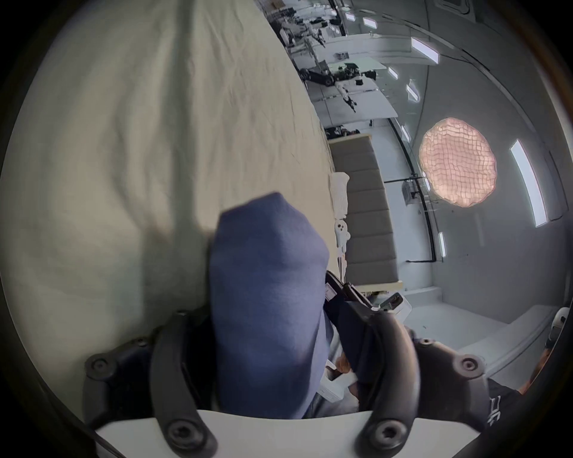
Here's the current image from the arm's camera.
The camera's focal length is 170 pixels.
From the camera's viewpoint, the farther of pixel [426, 271] and pixel [347, 254] is pixel [426, 271].
Judging by eye, pixel [222, 212] is 4.0 inches from the camera.
The direct distance between pixel [426, 271] and pixel [347, 254] works out to 282.7 inches.
In this image, the depth of pixel [141, 259] is roughly 2.1 inches.
From the viewpoint of this photo, pixel [343, 169] is 45.7 inches away.
